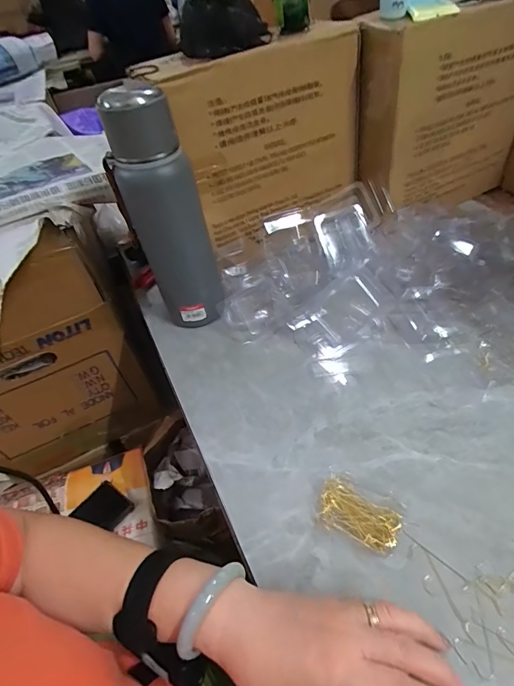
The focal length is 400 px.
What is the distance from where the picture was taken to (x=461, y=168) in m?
0.661

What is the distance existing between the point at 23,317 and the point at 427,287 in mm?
578

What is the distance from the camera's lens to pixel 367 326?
0.497m

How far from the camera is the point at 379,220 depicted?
24.21 inches

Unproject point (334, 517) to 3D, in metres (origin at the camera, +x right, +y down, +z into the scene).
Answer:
(0.069, 0.154, 0.342)

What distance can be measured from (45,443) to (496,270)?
837 mm

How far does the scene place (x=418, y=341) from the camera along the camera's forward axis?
0.487 metres

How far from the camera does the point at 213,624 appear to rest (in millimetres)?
260

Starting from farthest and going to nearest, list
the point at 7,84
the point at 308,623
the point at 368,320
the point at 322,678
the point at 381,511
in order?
the point at 7,84 → the point at 368,320 → the point at 381,511 → the point at 308,623 → the point at 322,678

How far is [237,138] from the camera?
0.529m

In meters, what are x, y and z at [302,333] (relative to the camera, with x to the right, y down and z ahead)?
(0.062, -0.011, 0.528)

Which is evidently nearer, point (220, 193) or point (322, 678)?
point (322, 678)

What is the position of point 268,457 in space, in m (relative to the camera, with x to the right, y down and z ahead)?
(0.013, 0.118, 0.404)

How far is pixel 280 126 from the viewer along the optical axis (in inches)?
21.41

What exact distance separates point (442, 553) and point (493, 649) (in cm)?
6.7

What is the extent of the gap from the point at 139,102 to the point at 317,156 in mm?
292

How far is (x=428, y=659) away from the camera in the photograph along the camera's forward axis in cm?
24.5

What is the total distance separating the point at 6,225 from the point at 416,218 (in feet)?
1.905

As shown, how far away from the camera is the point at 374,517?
1.089 ft

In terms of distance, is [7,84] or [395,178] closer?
[395,178]

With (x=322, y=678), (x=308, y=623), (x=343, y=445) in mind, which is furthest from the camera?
(x=343, y=445)

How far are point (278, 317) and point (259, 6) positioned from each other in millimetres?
523

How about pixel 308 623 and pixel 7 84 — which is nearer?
pixel 308 623
